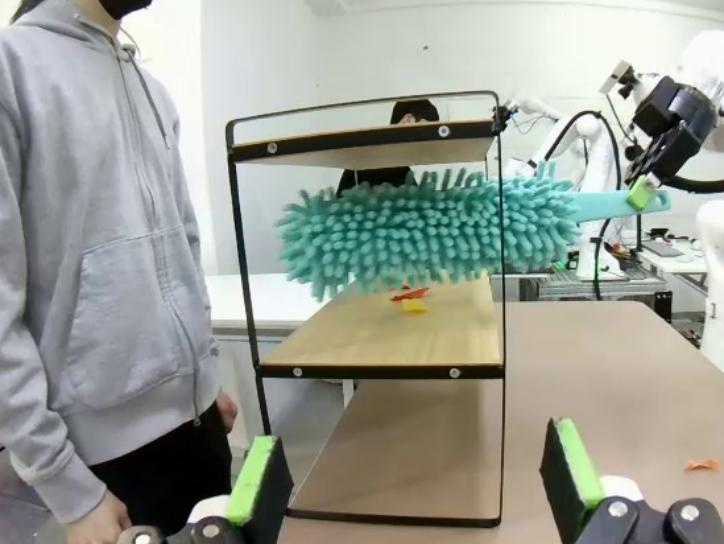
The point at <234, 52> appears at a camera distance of 2.222 metres.
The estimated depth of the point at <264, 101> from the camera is 2.627 metres.
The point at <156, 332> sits 0.556 metres from the camera.
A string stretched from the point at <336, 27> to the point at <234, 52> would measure 1.709 metres.
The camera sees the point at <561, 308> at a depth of 1.022 metres.
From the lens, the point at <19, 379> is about 0.371 metres away.
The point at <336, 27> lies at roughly 3.609 metres from the camera.
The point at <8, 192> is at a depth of 0.375 metres.
